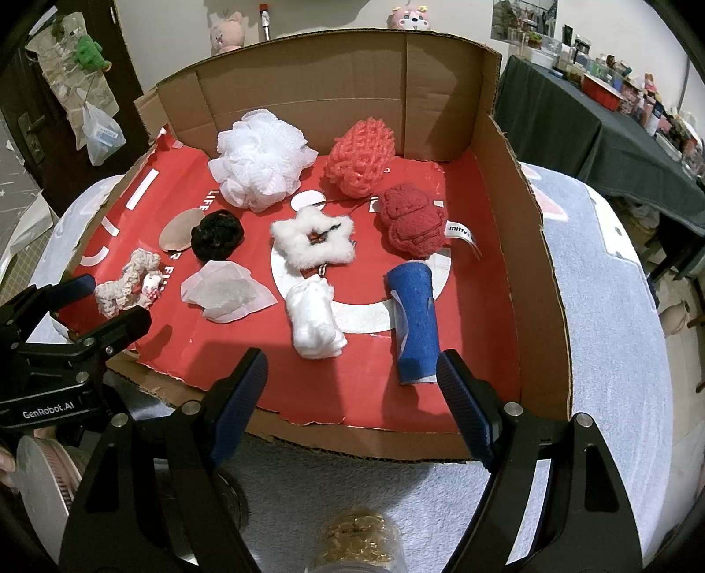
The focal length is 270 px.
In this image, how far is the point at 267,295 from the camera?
0.597 ft

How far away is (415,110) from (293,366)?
239mm

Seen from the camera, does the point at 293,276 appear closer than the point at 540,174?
Yes

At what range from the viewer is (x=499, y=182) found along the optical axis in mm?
163

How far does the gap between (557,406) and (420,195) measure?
0.162 meters

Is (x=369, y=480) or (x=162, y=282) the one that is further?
(x=162, y=282)

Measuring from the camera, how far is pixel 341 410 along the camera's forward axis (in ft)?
0.465

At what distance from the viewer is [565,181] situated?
24.6cm

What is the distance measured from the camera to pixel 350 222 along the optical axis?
20.7 cm

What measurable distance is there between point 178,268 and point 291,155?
0.141 m

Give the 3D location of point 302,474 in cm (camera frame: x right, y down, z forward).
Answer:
(-2.8, 11.1, 12.7)

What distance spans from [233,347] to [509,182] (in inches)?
8.34

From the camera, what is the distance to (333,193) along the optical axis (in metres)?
0.242

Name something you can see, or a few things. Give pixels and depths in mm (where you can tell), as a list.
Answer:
- coral knitted ball (361, 159): 198 mm
- white fluffy wad (313, 322): 154 mm
- white mesh pouf (260, 163)
- blue foam roll (414, 322): 153 mm
- open cardboard tray (542, 282): 106 mm

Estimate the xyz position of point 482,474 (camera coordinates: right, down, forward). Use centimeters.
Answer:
(7.8, 11.4, 11.6)

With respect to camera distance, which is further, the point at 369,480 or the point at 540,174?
the point at 540,174

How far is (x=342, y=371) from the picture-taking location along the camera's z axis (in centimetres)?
15.6

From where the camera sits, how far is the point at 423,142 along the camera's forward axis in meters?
0.241
